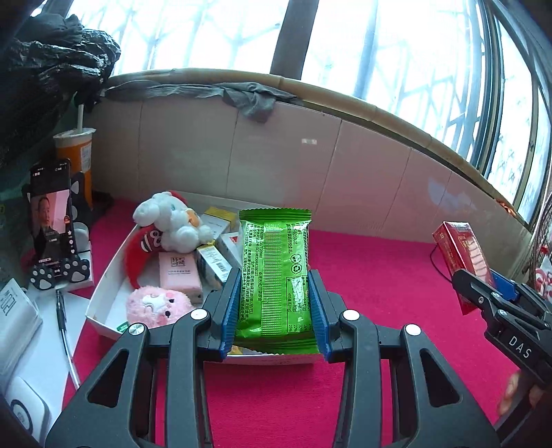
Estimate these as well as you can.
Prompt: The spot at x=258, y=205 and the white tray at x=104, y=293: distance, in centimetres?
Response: 32.0 cm

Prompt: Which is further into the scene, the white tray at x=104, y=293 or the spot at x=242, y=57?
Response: It's the spot at x=242, y=57.

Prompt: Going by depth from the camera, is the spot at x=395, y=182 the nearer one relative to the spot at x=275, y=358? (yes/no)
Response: no

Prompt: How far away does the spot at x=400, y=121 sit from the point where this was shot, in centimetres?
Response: It's about 40.0 cm away.

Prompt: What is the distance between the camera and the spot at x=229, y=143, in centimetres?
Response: The camera is 37.1 cm from the spot at x=229, y=143.

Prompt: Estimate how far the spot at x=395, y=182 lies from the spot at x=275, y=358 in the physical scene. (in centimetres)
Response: The distance is about 45.9 cm.

